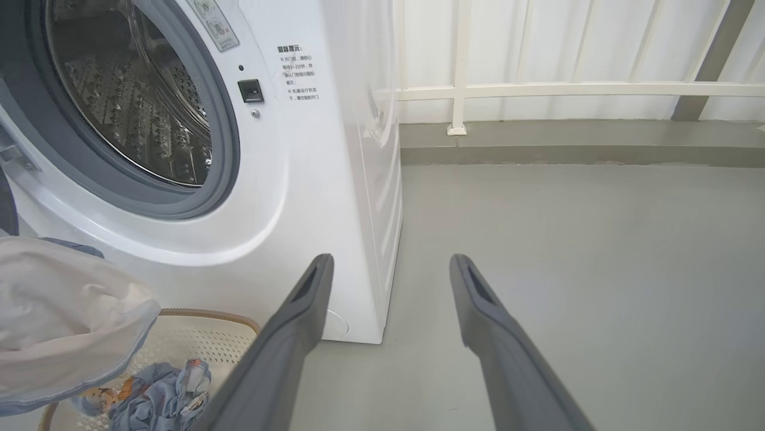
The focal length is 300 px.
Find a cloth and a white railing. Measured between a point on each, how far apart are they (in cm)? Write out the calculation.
Cloth: pixel (160, 404), depth ≈ 42.4 cm
White railing: pixel (689, 87), depth ≈ 89.2 cm
Gap in the image plane ≈ 147.2 cm
Depth gap = 89.2 - 42.4 = 46.8 cm
Distance = sqrt(gap in the image plane^2 + depth gap^2) = sqrt(147.2^2 + 46.8^2) = 154.5 cm
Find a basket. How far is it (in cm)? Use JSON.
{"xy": [211, 336], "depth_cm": 48.6}
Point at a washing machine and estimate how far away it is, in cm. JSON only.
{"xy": [248, 136], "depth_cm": 31.6}
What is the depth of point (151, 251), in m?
0.453
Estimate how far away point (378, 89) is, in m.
0.422
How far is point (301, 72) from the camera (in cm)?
25.2
